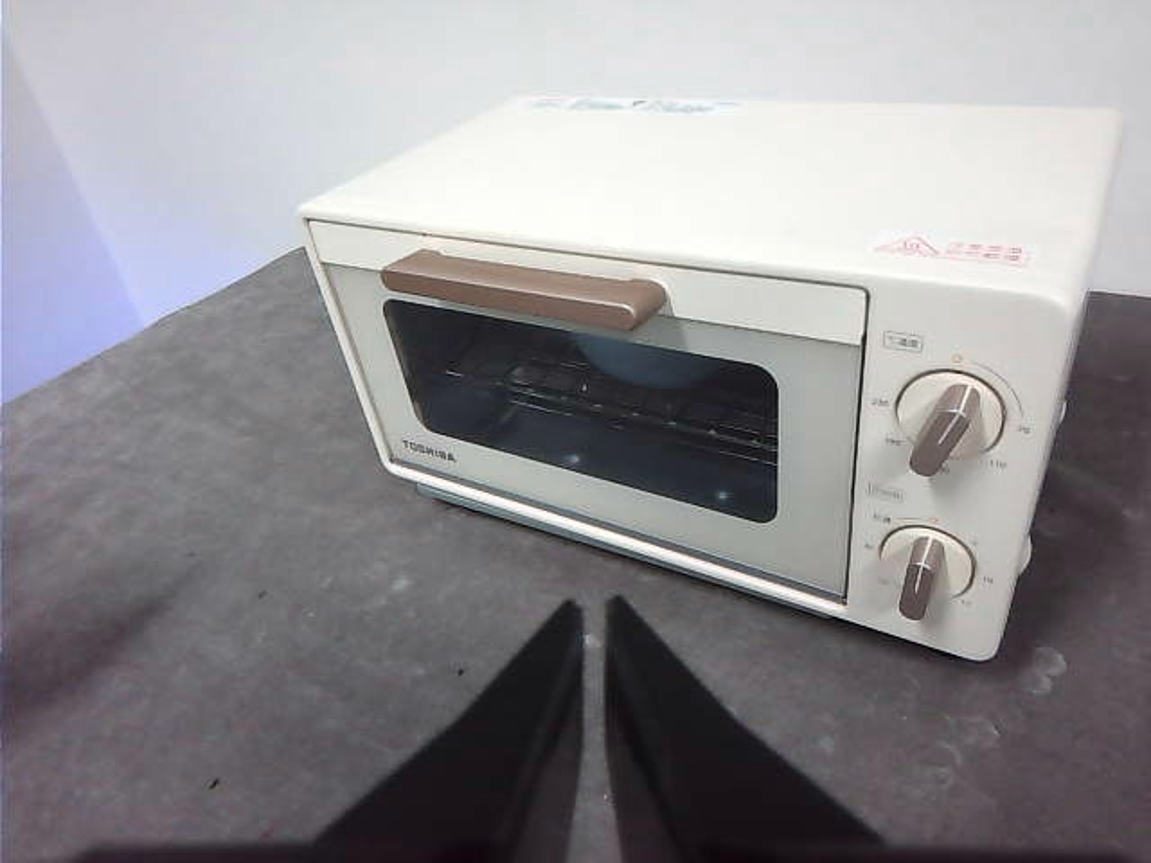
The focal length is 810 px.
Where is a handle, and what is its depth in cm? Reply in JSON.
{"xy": [614, 304], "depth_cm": 31.9}
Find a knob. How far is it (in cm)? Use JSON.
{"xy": [948, 412], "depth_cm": 27.7}
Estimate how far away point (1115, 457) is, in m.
0.493
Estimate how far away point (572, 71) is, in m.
0.747
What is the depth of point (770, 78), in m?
0.675
